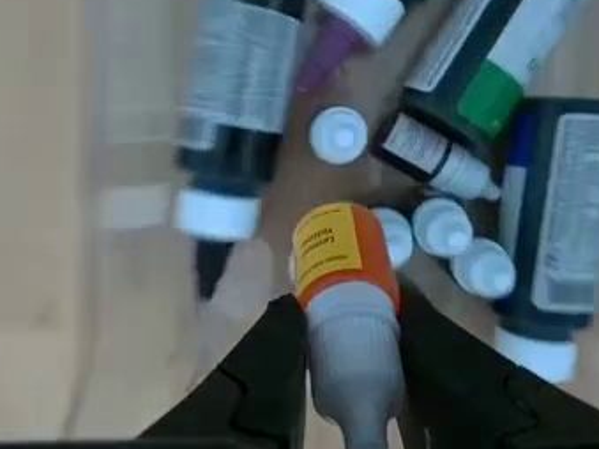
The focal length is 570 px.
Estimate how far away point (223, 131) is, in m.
0.178
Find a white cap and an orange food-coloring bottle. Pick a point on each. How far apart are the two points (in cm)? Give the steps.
White cap: pixel (340, 129), depth ~ 18.1 cm
Orange food-coloring bottle: pixel (347, 292), depth ~ 9.9 cm
Difference in the image plane ~ 4.0 cm
Depth difference = 18.1 - 9.9 = 8.2 cm
Distance = sqrt(difference in the image plane**2 + depth difference**2) = sqrt(4.0**2 + 8.2**2) = 9.1 cm
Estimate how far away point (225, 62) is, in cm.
17.0
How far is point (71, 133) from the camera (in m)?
0.215
